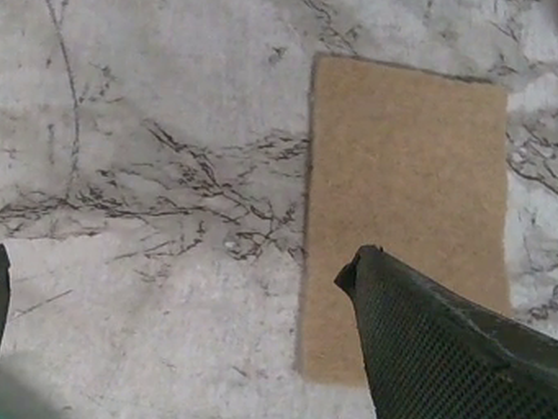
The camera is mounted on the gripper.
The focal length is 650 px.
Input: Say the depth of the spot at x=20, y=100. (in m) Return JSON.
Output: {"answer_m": 0.26}
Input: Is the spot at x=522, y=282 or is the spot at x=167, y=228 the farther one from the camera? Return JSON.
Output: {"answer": "spot at x=522, y=282"}
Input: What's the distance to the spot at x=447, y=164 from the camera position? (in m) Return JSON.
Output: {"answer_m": 0.32}
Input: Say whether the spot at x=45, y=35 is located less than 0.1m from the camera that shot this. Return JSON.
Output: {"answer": false}
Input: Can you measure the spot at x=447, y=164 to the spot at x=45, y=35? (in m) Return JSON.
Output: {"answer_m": 0.20}
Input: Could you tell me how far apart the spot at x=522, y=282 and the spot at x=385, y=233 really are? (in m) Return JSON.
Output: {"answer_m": 0.08}
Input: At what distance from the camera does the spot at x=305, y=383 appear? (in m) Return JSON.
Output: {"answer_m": 0.28}
